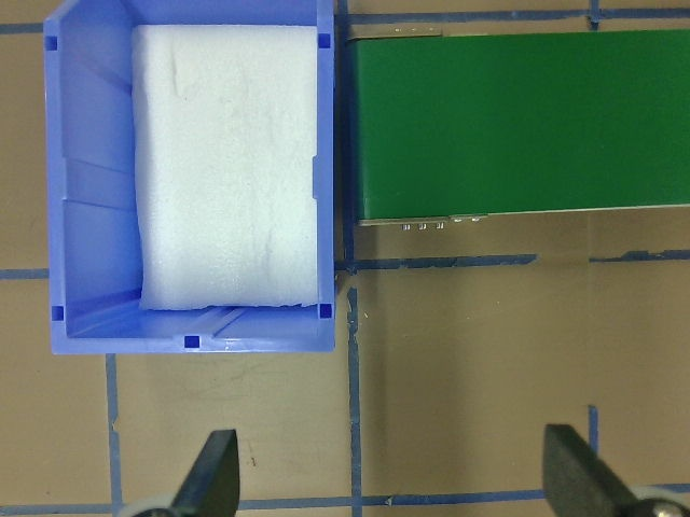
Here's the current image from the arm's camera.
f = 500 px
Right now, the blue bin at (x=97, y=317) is 314 mm from the gripper tips.
